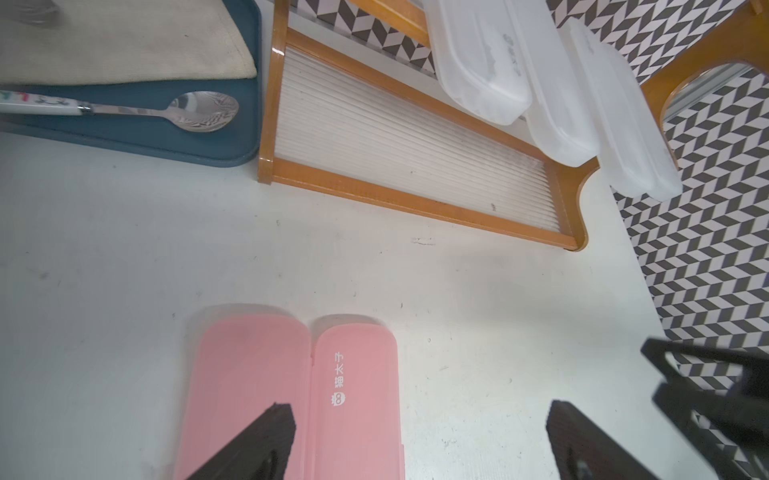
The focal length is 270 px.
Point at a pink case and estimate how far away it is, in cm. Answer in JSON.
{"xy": [254, 369], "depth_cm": 20.9}
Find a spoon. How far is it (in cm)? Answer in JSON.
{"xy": [198, 111], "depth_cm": 23.2}
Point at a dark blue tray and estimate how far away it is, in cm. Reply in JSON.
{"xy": [145, 135], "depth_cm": 21.9}
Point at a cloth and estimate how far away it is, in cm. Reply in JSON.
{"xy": [110, 41], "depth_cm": 21.8}
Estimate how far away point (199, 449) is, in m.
0.18
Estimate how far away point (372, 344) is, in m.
0.25
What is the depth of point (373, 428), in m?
0.24
